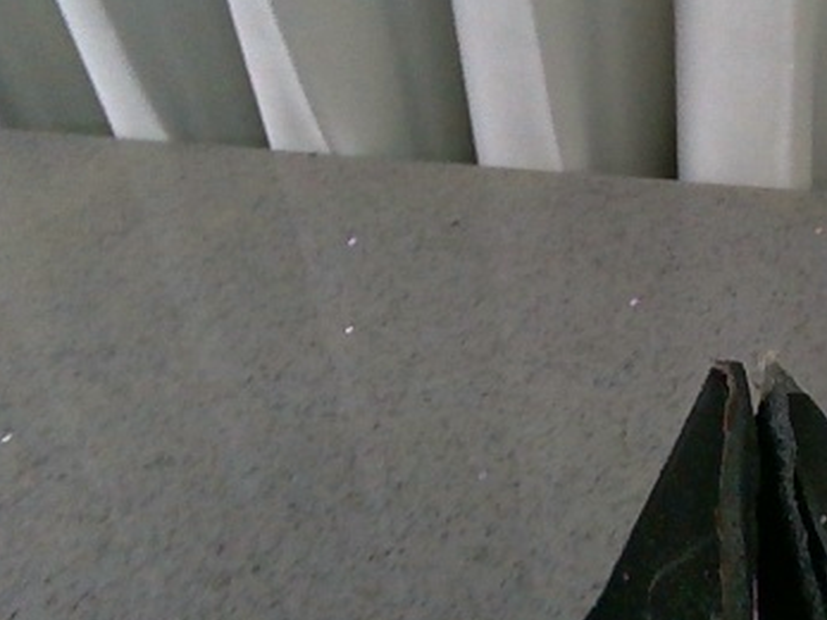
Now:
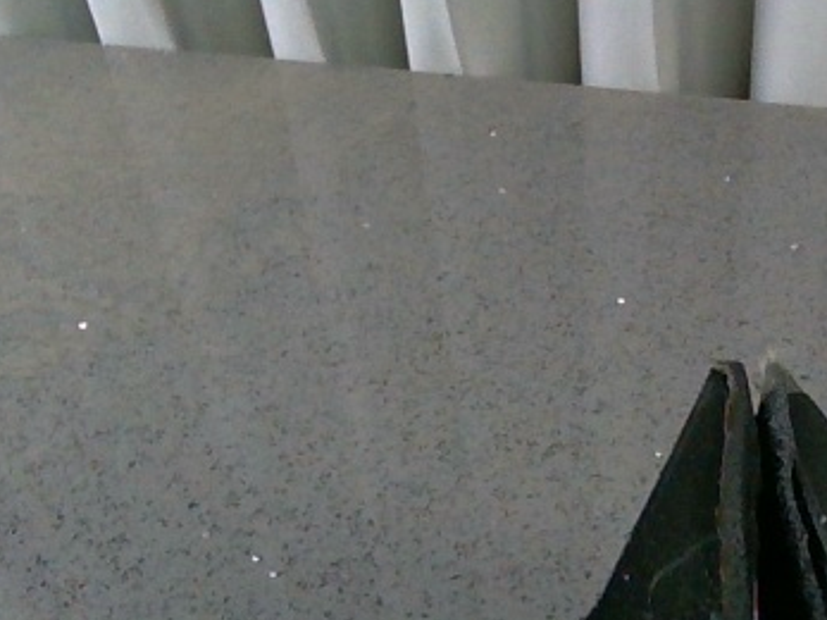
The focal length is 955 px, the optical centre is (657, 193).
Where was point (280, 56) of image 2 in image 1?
[119, 135]
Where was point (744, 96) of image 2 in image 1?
[667, 177]
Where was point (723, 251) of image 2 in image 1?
[614, 419]
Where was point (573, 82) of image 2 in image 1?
[464, 161]
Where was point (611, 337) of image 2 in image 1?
[448, 571]
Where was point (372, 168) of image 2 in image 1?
[193, 295]
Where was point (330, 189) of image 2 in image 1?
[131, 330]
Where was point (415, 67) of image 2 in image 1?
[276, 146]
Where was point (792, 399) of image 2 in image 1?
on the gripper
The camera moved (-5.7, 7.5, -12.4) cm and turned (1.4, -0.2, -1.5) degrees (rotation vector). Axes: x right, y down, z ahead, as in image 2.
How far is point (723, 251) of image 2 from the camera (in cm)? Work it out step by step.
Match in image 1: (614, 419)
Lens distortion: small
Without the rotation = (614, 419) rotated by (-1.4, 0.2, 1.5) degrees = (611, 443)
Parallax in y = 443 - 251 = 192 px
Pixels from centre = 443 - 193 = 250 px
Depth = (focal length * move down - pixels from centre * move ahead) / parallax = (955 * 7.5 - 250 * (-12.4)) / 192 = (7162.5 - (-3100)) / 192 = 10262.5 / 192 = 53.5 cm
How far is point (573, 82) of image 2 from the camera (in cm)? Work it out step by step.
Match in image 1: (464, 161)
Lens distortion: small
Without the rotation = (464, 161) rotated by (-1.4, 0.2, 1.5) degrees = (468, 179)
Parallax in x = 468 - 573 = -105 px
Pixels from centre = 468 - 657 = -189 px
Depth = (focal length * move right - pixels from centre * move ahead) / parallax = (955 * (-5.7) - (-189) * (-12.4)) / (-105) = (-5443.5 - 2343.6) / (-105) = -7787.1 / (-105) = 74.2 cm
